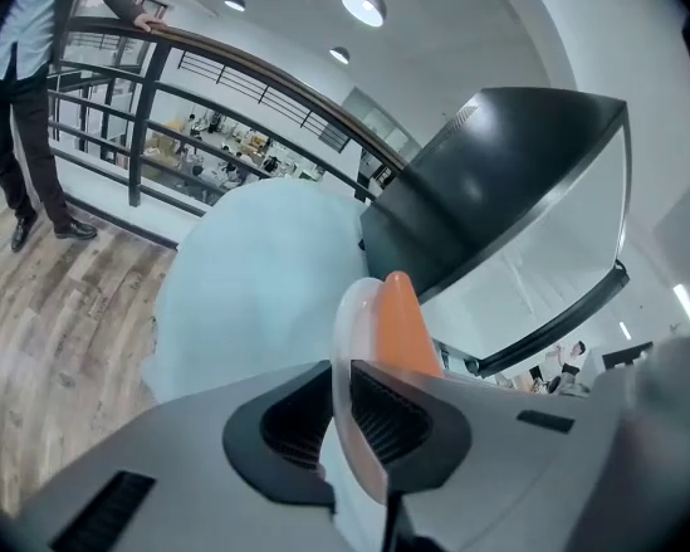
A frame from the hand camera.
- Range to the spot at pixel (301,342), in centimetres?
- Approximately 20.9 cm.
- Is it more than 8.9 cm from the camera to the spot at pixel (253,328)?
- Yes.
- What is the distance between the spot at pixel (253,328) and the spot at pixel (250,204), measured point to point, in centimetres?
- Approximately 22.4 cm.
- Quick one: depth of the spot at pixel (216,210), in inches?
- Approximately 9.5 in.
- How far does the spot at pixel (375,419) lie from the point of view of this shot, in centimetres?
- Approximately 8.3 cm.
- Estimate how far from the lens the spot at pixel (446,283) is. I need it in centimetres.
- Approximately 21.7 cm.
